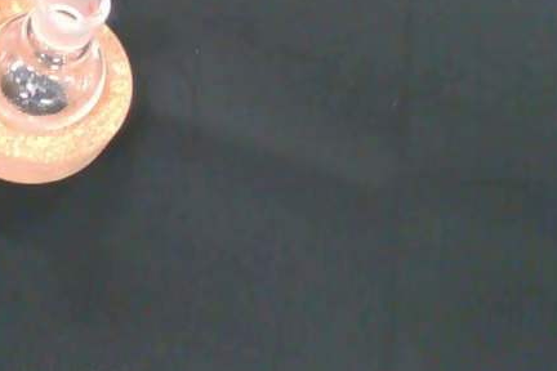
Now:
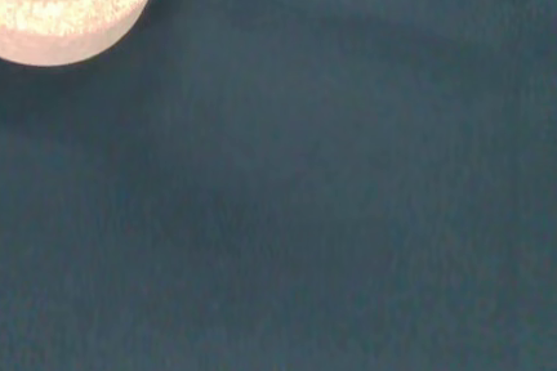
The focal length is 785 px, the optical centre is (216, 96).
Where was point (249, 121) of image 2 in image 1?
[186, 236]
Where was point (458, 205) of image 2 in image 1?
[349, 313]
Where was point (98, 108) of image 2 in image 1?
[67, 220]
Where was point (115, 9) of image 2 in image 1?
[89, 144]
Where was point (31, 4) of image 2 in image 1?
[25, 137]
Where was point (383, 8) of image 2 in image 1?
[296, 150]
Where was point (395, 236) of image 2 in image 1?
[297, 336]
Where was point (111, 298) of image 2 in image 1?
out of view
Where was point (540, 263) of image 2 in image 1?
[412, 364]
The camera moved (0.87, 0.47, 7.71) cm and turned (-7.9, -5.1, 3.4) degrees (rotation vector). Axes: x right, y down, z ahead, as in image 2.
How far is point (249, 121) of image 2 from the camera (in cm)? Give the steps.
Same point in image 1: (186, 236)
Lens distortion: small
Corrected for the turn = (186, 236) rotated by (7.9, 5.1, -3.4) degrees = (261, 126)
Parallax in x = 261 - 249 = 12 px
Pixels from centre = 261 - 216 = 45 px
Depth = (focal length * move right - pixels from centre * move ahead) / parallax = (785 * 0.87 - 45 * 7.71) / 12 = (682.95 - 346.95) / 12 = 336 / 12 = 28.0 cm
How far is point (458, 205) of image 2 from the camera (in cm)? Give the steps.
Same point in image 1: (349, 313)
Lens distortion: small
Corrected for the turn = (349, 313) rotated by (7.9, 5.1, -3.4) degrees = (427, 193)
Parallax in x = 427 - 458 = -31 px
Pixels from centre = 427 - 216 = 211 px
Depth = (focal length * move right - pixels from centre * move ahead) / parallax = (785 * 0.87 - 211 * 7.71) / (-31) = (682.95 - 1626.81) / (-31) = -943.86 / (-31) = 30.4 cm
